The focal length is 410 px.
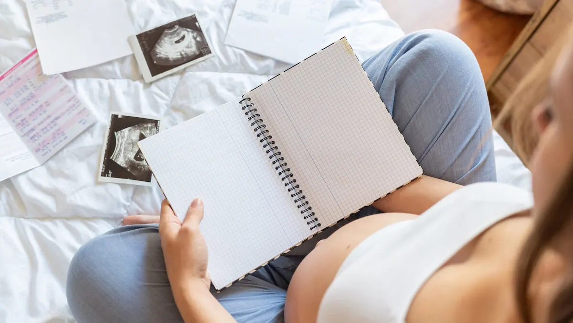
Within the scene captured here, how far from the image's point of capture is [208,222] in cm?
73

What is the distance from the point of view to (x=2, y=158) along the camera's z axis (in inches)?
37.2

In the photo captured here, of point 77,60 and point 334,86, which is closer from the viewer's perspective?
point 334,86

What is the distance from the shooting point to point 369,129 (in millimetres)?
758

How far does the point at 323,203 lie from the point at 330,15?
605mm

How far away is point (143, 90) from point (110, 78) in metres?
0.10

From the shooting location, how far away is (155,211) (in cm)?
95

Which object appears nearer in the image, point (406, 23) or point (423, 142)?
point (423, 142)

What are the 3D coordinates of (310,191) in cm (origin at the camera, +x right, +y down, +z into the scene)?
(4, 5, 75)

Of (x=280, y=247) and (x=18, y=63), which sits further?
(x=18, y=63)

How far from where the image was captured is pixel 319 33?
3.55 feet

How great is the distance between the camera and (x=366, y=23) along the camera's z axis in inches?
43.5

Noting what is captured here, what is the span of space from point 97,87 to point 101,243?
45cm

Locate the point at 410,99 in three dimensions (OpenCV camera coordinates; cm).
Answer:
(23, -12, 77)

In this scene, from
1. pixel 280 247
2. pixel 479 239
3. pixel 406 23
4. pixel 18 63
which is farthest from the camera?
pixel 406 23

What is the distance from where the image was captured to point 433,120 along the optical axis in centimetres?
75

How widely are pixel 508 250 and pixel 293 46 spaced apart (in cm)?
77

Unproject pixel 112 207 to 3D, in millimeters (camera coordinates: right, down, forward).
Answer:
(-398, 105, 929)

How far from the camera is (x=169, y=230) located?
705 mm

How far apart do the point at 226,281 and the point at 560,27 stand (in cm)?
101

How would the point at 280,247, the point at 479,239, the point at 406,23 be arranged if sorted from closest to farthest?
the point at 479,239, the point at 280,247, the point at 406,23

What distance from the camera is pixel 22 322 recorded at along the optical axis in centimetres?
83

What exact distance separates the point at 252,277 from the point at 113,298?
0.81 ft
